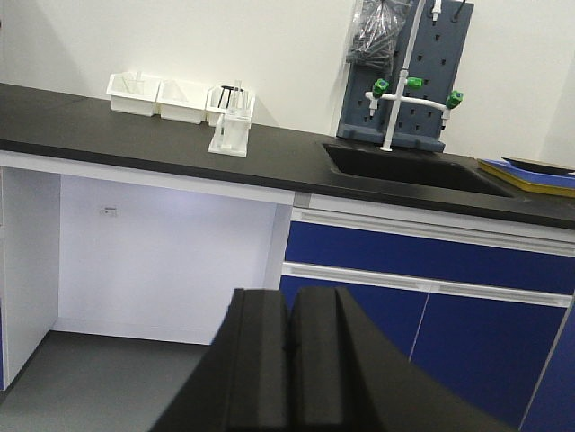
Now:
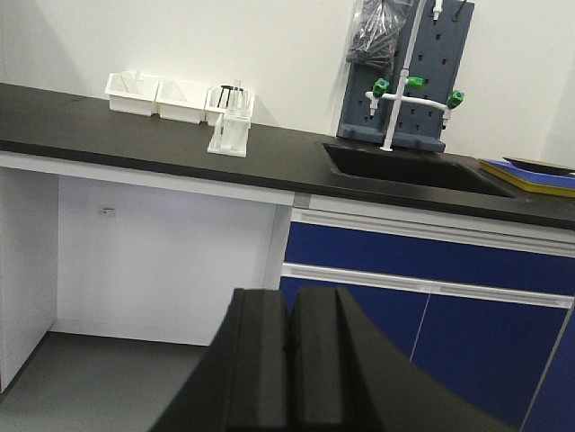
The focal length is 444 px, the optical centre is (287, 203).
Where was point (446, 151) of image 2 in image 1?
[446, 151]
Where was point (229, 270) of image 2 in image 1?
[230, 269]
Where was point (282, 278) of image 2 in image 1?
[282, 277]
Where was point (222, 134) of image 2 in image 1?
[222, 134]
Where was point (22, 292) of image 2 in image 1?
[24, 291]
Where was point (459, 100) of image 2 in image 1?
[458, 100]
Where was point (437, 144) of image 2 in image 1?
[437, 144]
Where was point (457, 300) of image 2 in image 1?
[456, 299]
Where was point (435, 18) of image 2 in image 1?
[434, 19]
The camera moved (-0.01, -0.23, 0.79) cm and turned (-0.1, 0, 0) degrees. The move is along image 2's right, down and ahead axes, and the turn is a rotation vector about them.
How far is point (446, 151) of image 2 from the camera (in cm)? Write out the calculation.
Match in image 1: (446, 151)
Lens distortion: small
With the camera's turn undone = (446, 151) rotated by (0.1, 0, 0) degrees = (446, 150)
Disparity in y = 150 − 151 = -1 px, too small to triangulate
Depth ≈ 177.7 cm
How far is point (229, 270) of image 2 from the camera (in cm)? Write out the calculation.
Match in image 1: (230, 269)
Lens distortion: small
With the camera's turn undone = (230, 269) rotated by (0.1, 0, 0) degrees = (230, 268)
Disparity in y = 268 − 270 = -2 px, too small to triangulate
Depth ≈ 144.1 cm
